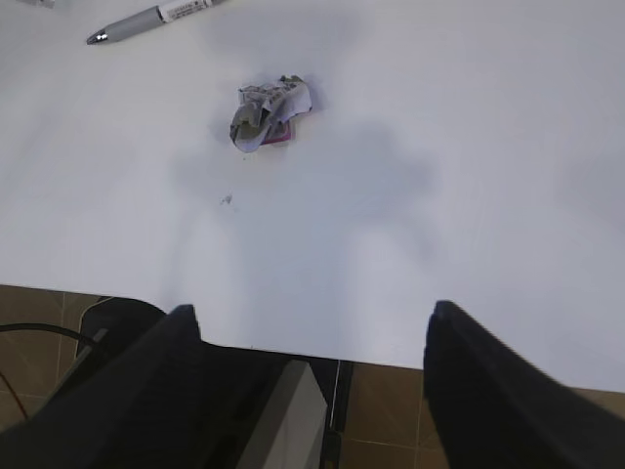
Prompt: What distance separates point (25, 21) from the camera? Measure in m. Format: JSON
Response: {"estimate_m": 0.338}

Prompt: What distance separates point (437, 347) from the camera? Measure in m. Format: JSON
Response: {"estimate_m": 0.108}

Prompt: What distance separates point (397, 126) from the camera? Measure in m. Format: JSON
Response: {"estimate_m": 0.310}

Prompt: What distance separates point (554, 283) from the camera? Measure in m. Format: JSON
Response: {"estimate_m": 0.298}

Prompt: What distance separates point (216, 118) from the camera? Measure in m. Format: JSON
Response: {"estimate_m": 0.323}

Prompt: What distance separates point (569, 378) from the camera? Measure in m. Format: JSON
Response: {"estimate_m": 0.296}

